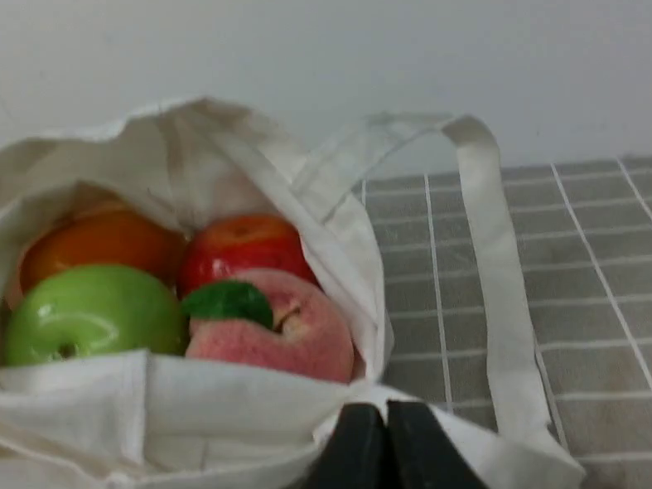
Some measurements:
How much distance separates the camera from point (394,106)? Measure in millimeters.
Estimated at 526 millimeters.

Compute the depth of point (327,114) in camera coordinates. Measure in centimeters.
Looks like 53.4 centimeters.

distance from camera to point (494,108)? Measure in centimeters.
Depth: 52.1 centimeters.

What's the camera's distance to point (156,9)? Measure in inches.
Roughly 19.7 inches from the viewpoint.

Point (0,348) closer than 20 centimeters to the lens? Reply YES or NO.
NO

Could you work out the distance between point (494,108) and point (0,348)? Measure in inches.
It comes to 13.9 inches.

